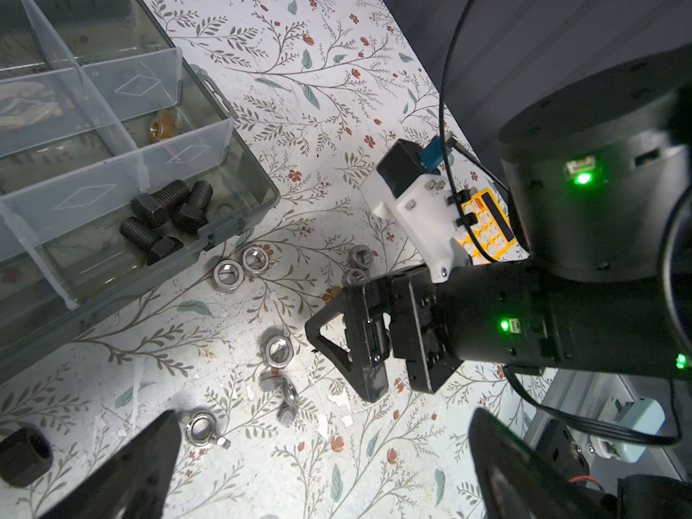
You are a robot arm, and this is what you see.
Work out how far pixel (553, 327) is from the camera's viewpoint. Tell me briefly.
It's 15.1 cm away.
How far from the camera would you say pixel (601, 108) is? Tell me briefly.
Roughly 10.7 cm from the viewpoint.
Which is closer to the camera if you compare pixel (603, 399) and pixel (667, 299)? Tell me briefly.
pixel (667, 299)
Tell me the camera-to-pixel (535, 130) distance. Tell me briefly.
About 12.2 cm from the camera.
